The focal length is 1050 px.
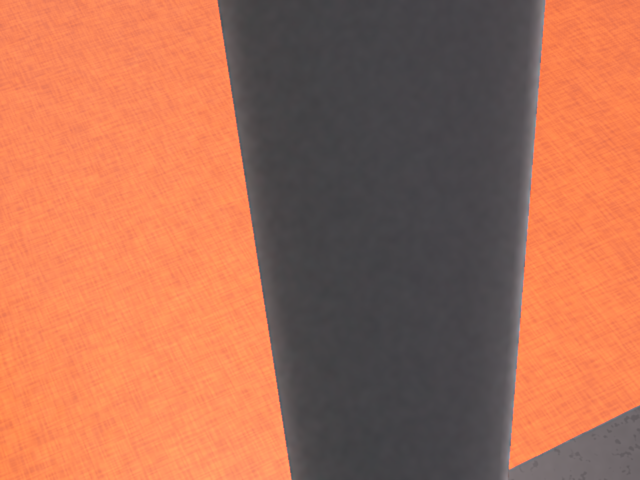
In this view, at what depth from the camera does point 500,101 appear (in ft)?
0.834

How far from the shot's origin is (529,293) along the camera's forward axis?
1.738m

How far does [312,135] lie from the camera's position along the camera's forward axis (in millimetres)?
253

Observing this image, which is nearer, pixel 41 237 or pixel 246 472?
pixel 246 472

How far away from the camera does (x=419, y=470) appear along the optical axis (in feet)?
1.102

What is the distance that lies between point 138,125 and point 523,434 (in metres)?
0.920

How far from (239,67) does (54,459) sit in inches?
54.87

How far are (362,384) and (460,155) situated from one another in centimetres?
8.6

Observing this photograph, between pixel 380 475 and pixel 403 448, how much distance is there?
0.017m

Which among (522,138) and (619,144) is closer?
(522,138)

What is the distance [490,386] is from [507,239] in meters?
0.059

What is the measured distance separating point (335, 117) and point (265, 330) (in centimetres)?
146.1

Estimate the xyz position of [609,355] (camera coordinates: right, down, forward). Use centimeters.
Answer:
(45.7, 18.2, 166.1)

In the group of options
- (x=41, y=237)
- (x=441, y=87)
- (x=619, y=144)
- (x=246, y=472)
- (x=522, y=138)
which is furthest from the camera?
(x=619, y=144)

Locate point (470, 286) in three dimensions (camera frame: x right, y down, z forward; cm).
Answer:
(4.1, 1.3, 28.8)

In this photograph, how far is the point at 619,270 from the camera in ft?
5.796

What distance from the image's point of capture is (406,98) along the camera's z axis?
0.240 metres

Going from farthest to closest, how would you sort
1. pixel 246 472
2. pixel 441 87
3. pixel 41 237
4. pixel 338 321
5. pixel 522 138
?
1. pixel 41 237
2. pixel 246 472
3. pixel 338 321
4. pixel 522 138
5. pixel 441 87

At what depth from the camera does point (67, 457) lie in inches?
61.20

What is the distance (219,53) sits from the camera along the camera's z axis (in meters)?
2.113

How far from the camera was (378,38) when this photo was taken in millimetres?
230

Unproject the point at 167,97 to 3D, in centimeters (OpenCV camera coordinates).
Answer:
(-29.5, -27.5, 203.4)
